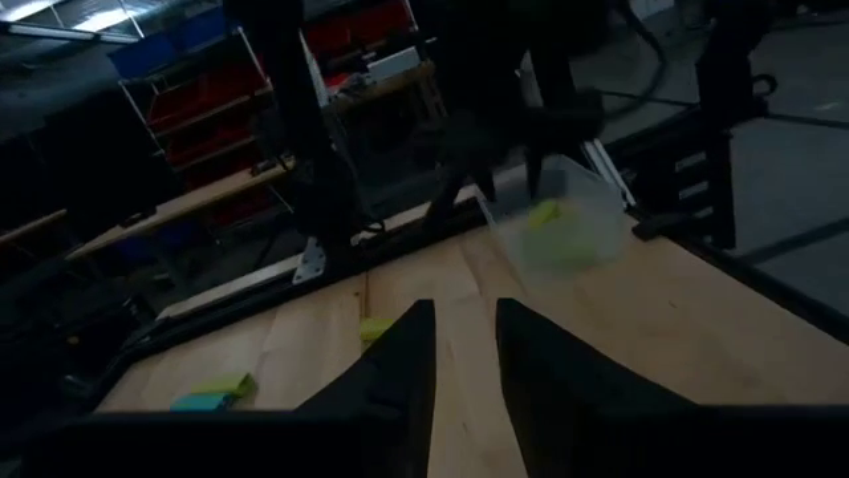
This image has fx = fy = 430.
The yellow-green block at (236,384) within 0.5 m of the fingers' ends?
yes

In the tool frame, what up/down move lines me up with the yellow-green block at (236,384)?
down by 0.245 m

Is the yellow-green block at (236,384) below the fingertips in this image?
yes

